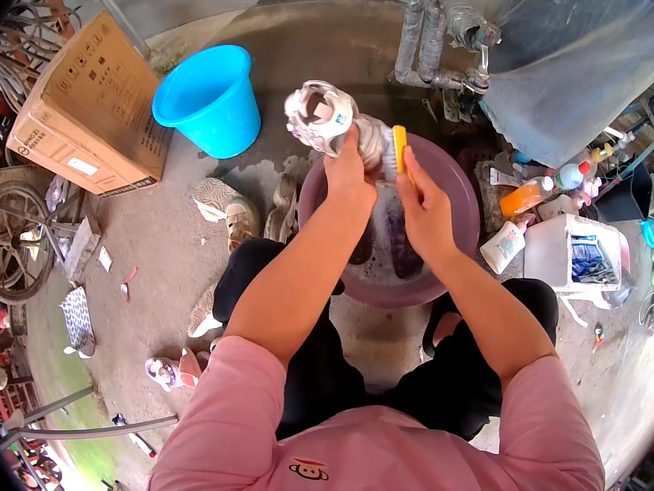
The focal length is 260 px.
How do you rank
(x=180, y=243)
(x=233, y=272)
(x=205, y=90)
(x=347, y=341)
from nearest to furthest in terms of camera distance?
(x=233, y=272), (x=205, y=90), (x=347, y=341), (x=180, y=243)

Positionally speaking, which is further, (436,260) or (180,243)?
(180,243)

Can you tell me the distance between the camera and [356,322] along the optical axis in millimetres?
735

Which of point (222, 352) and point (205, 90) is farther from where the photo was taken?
point (205, 90)

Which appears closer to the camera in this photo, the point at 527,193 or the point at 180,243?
the point at 527,193

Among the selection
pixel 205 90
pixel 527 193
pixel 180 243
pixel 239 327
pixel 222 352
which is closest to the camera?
pixel 222 352

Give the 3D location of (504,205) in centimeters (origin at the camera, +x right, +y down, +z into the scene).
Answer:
(44.2, -9.6, 53.6)

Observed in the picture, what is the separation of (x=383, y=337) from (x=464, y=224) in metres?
0.39

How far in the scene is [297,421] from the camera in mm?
305

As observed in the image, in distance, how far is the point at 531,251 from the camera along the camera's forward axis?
1.658ft

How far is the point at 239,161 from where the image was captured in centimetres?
85.9

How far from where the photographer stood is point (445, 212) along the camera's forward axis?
0.27 metres

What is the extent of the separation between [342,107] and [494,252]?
1.609ft

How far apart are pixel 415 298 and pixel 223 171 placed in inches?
29.59

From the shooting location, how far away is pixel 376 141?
0.958 ft

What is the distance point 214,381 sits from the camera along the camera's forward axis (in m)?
0.19

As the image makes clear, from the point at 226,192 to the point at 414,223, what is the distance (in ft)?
2.26

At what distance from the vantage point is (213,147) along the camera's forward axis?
767mm

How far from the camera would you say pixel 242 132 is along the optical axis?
0.75 m

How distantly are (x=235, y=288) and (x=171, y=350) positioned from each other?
0.72 meters

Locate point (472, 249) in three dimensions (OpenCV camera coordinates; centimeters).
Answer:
(35.7, 1.2, 57.5)

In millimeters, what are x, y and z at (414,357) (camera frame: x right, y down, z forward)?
(261, 342, 707)

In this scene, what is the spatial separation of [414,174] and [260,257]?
20.7cm
